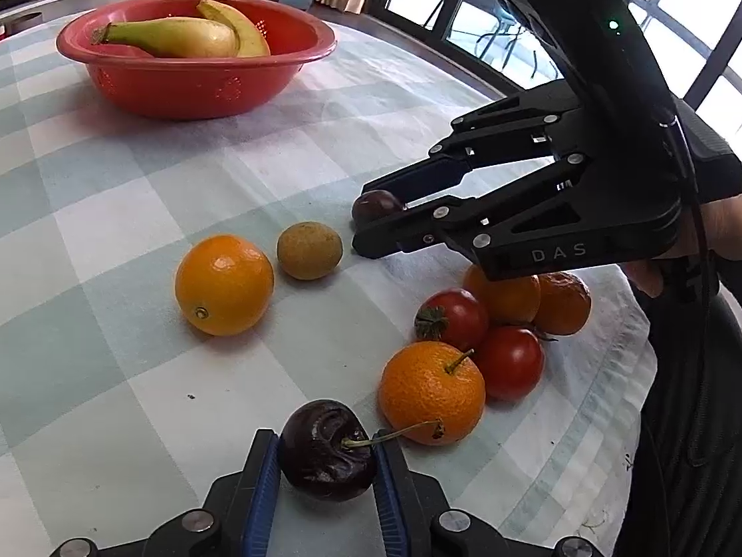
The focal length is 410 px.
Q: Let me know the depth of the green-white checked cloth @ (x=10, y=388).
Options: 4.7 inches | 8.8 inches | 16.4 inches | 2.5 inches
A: 4.7 inches
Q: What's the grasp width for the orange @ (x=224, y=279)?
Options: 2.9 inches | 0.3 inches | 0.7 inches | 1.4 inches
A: 1.4 inches
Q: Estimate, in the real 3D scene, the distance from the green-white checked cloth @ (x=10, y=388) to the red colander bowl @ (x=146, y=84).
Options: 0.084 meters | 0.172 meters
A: 0.172 meters
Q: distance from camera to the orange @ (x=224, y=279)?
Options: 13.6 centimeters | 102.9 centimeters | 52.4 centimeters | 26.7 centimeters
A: 13.6 centimeters
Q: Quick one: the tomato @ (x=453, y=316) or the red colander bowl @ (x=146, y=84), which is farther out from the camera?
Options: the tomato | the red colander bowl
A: the red colander bowl
